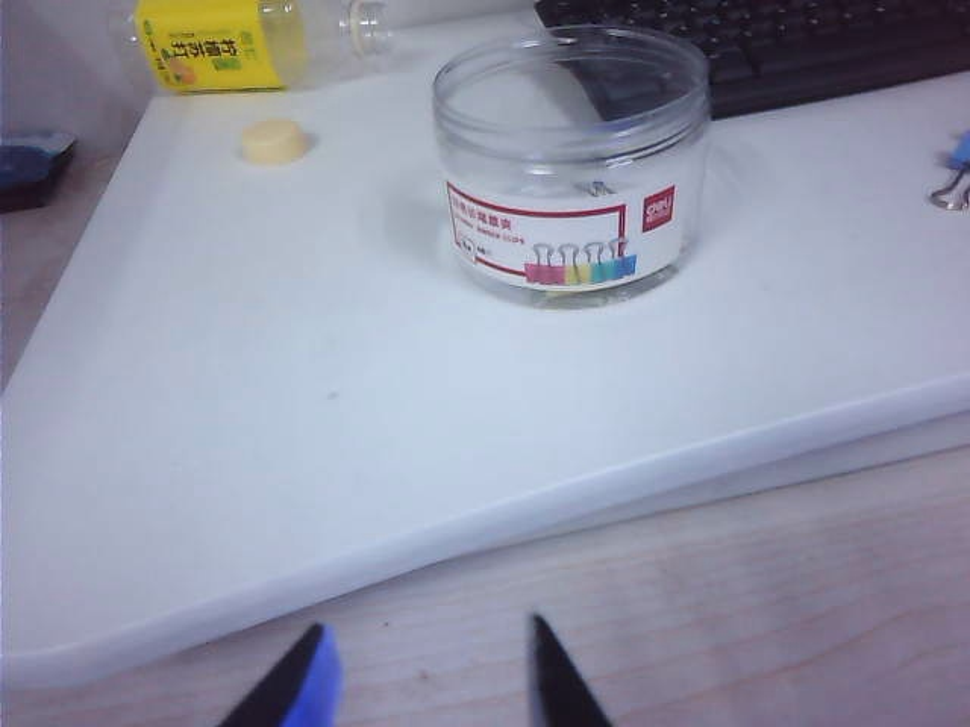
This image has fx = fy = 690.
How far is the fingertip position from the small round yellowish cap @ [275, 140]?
33.4 cm

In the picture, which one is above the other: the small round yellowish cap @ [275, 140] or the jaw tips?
the small round yellowish cap @ [275, 140]

